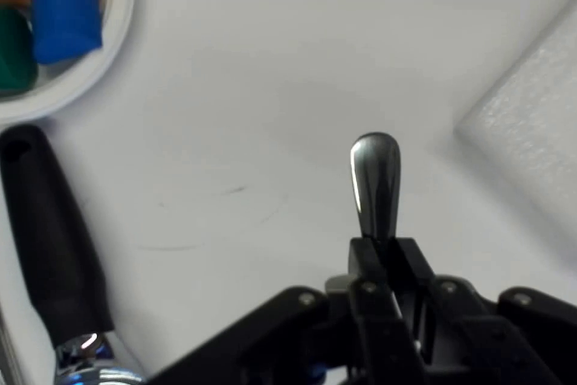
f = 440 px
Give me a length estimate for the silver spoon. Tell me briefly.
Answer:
About 1.6 in.
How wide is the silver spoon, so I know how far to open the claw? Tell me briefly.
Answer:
The silver spoon: about 0.7 in.
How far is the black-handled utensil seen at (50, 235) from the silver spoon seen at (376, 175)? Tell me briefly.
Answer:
6.6 in
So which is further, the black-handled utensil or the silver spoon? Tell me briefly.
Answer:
The black-handled utensil.
